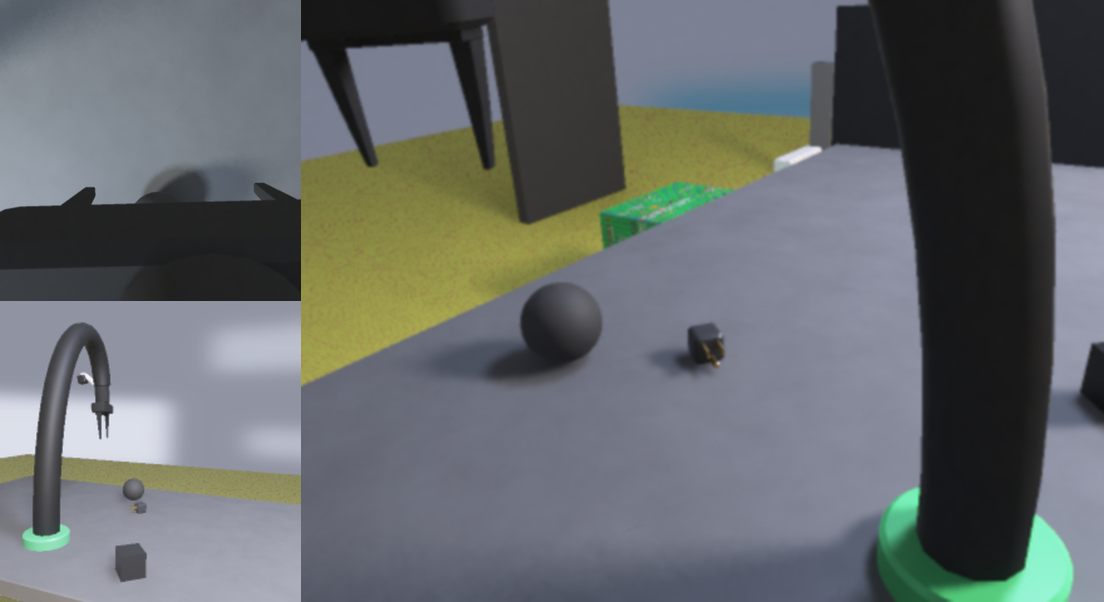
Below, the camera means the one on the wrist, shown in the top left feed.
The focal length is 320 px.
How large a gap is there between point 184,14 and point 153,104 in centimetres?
9.5

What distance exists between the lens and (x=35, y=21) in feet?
1.077

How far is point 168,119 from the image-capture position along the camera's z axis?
0.347 metres

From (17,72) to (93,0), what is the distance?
0.110 m

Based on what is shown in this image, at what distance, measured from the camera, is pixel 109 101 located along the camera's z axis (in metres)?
0.345

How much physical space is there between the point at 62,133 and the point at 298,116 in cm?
25.9

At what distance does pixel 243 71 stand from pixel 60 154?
219 millimetres

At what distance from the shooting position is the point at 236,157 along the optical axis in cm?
35.4

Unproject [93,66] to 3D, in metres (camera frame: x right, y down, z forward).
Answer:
(-0.060, -0.089, 0.337)

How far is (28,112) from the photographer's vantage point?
351 mm

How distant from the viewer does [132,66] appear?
0.335 meters

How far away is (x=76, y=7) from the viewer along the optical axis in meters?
0.324

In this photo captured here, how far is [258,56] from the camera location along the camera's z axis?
328mm

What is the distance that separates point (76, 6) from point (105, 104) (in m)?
0.102

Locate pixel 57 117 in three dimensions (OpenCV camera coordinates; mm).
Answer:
(-102, -37, 351)

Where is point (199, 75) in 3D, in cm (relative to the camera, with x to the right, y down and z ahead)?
(5.2, -8.0, 33.5)

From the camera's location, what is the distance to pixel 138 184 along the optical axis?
14.41 inches
